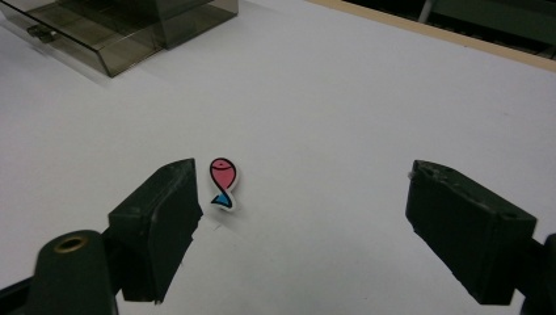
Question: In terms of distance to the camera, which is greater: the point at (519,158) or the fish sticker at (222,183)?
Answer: The point at (519,158)

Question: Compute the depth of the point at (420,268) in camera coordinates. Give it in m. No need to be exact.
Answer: Roughly 0.18 meters

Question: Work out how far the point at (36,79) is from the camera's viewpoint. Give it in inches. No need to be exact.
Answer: Roughly 12 inches

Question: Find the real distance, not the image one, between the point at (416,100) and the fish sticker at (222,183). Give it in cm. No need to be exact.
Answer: Roughly 21 centimeters

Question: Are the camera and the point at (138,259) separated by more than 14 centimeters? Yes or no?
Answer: No

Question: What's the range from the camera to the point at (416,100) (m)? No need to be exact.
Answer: Roughly 0.29 meters

